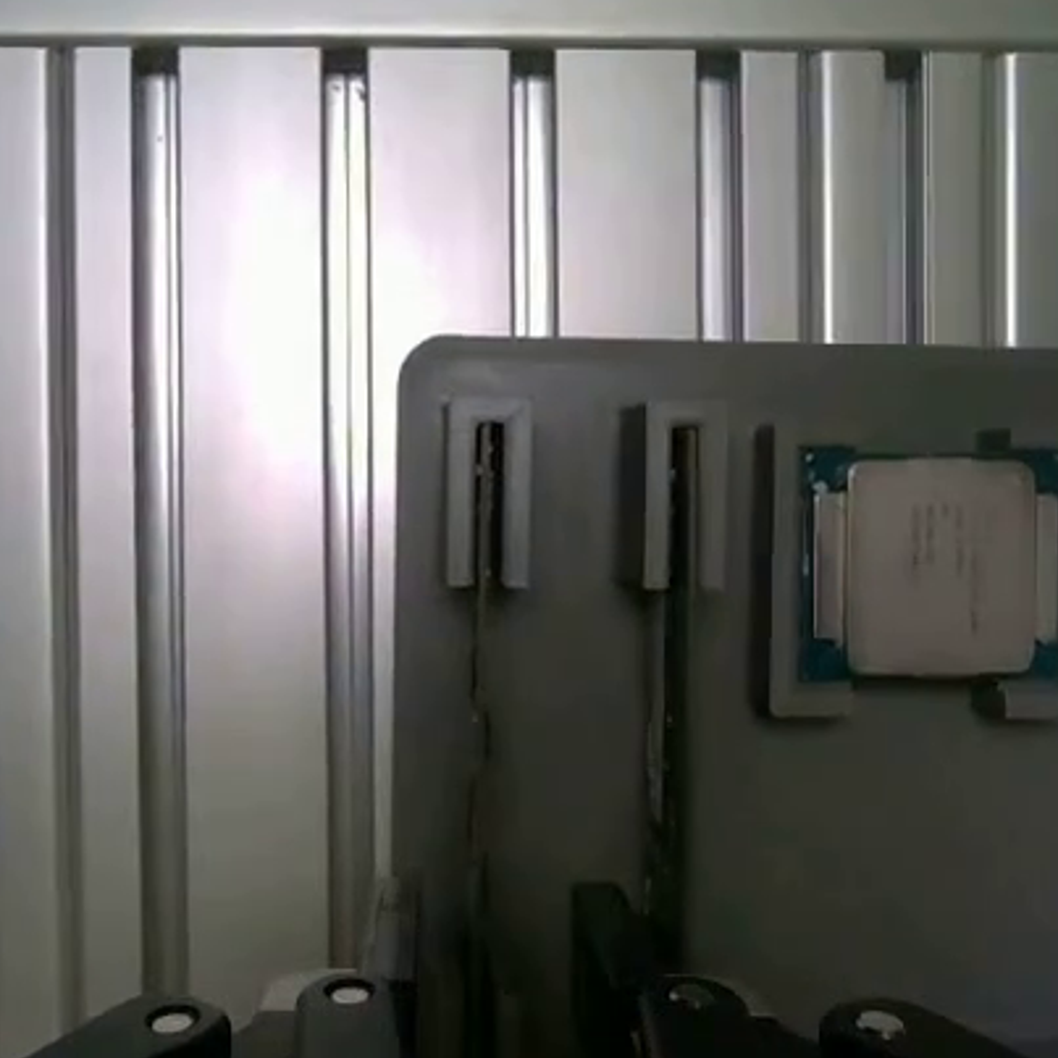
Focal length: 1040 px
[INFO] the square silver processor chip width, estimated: 1.5 inches
